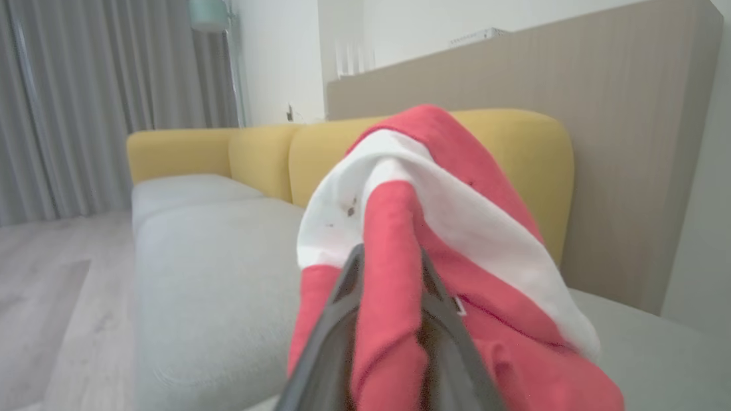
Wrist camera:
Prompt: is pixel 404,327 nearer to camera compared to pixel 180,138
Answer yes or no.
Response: yes

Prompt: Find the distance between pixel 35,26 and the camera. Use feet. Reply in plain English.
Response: Depth: 8 feet.

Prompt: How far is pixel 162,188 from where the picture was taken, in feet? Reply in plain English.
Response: That's 6 feet.

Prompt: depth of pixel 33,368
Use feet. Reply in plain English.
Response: Approximately 3 feet.

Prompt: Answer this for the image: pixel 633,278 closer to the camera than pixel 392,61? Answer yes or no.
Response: yes

